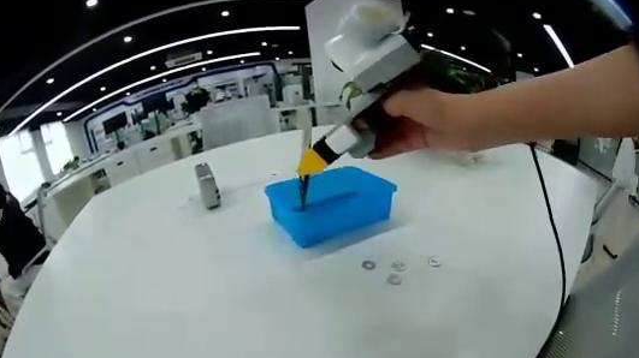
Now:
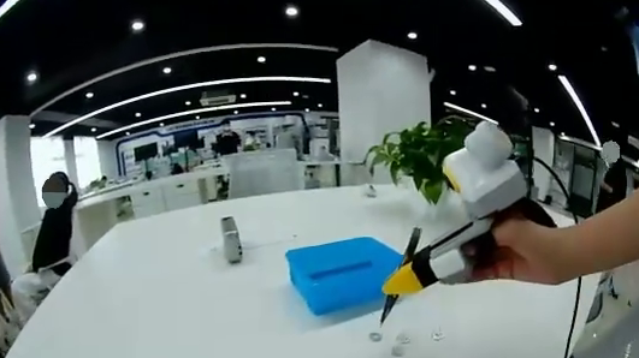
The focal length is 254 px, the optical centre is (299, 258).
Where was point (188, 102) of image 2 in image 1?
[153, 67]
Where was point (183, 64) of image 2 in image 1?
[144, 30]
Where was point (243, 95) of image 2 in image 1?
[209, 51]
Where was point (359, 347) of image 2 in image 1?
[352, 278]
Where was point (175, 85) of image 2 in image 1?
[137, 52]
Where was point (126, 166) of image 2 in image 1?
[97, 142]
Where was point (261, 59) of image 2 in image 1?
[225, 13]
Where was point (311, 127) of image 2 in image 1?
[282, 76]
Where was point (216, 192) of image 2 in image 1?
[190, 150]
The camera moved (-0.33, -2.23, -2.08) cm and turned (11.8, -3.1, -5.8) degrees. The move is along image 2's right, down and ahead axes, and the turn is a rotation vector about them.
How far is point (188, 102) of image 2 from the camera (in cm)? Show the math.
Match in image 1: (153, 67)
Lens distortion: too large to triangulate
Estimated depth ~ 442.5 cm
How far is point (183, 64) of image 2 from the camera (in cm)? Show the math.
Match in image 1: (144, 30)
Lens distortion: too large to triangulate
Estimated depth ~ 280.5 cm
